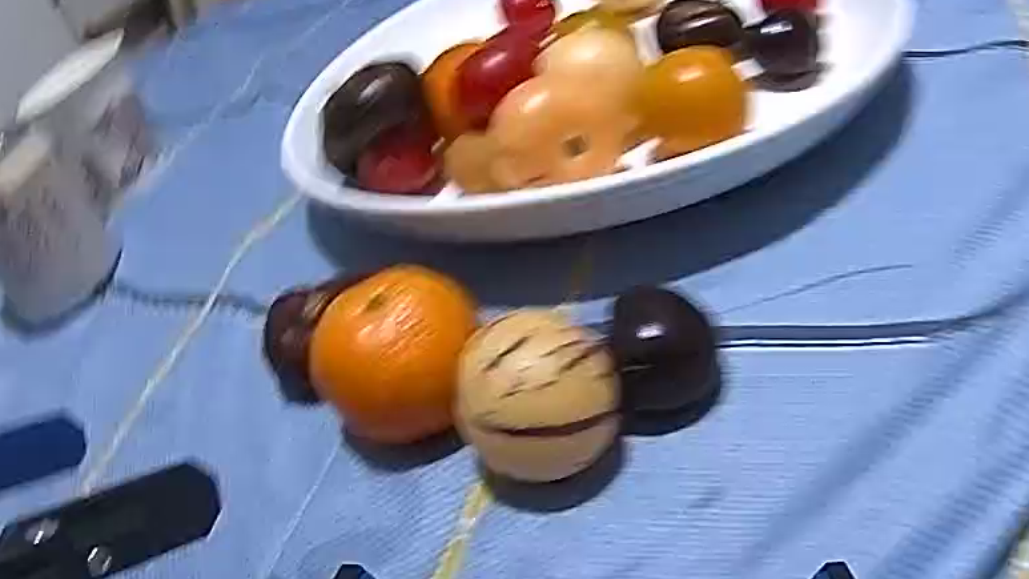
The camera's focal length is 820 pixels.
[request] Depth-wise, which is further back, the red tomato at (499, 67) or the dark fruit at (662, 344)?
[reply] red tomato
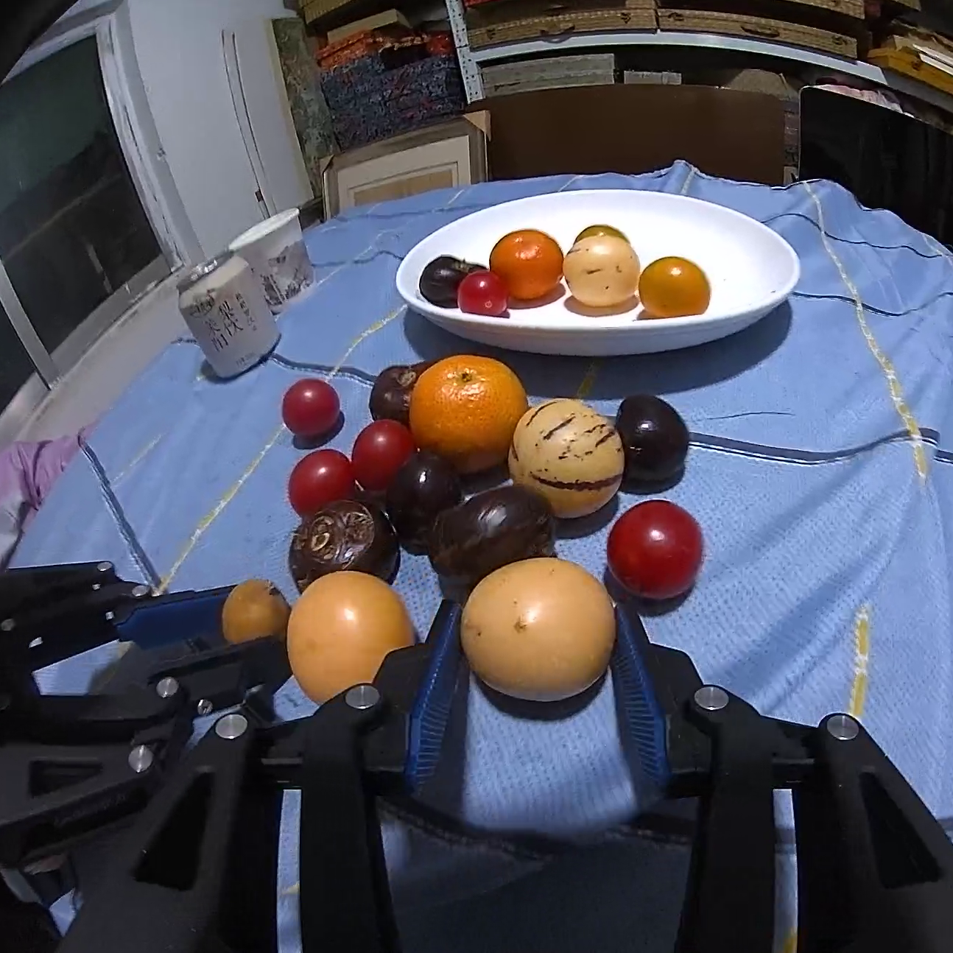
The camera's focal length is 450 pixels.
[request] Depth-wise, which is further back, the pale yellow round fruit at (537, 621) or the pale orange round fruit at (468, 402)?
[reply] pale orange round fruit
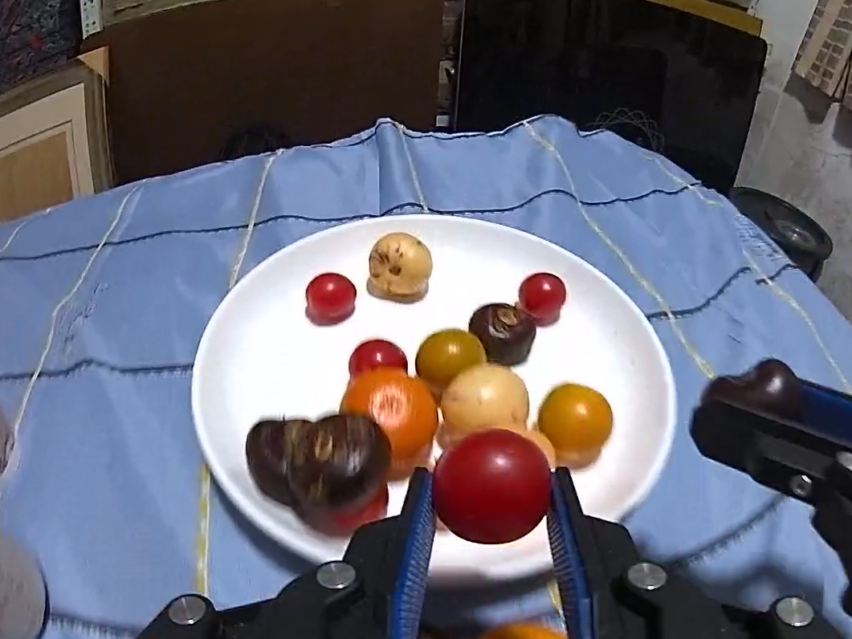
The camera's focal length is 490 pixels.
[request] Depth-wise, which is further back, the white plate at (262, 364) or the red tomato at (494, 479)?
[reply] white plate
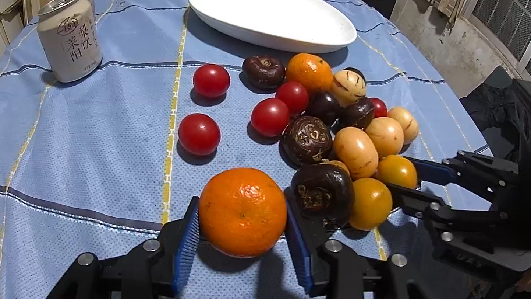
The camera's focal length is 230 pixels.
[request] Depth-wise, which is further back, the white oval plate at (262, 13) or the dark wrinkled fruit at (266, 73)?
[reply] white oval plate
